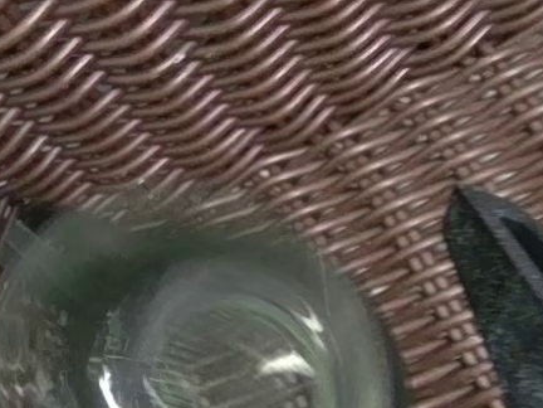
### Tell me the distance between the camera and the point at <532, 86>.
0.206 metres.

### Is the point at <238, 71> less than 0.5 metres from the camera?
Yep.

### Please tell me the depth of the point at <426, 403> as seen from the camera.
0.185 metres.

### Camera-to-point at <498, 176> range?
0.200 metres.

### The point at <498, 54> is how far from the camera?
0.210 metres.

